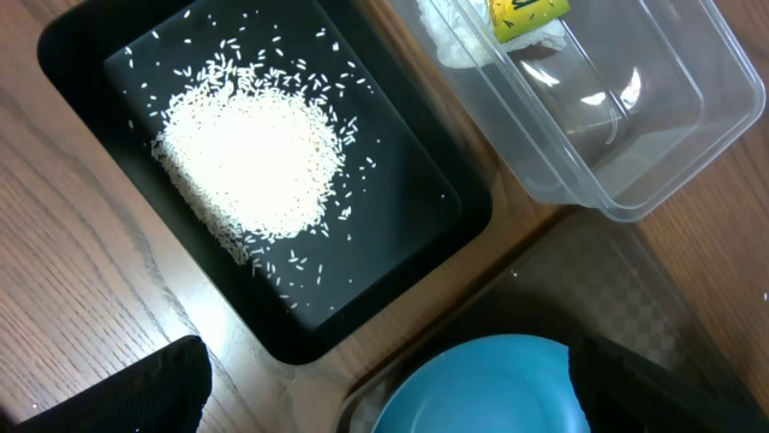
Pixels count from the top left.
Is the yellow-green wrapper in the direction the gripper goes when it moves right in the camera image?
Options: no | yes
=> yes
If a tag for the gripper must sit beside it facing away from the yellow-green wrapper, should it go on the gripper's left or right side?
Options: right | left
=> left
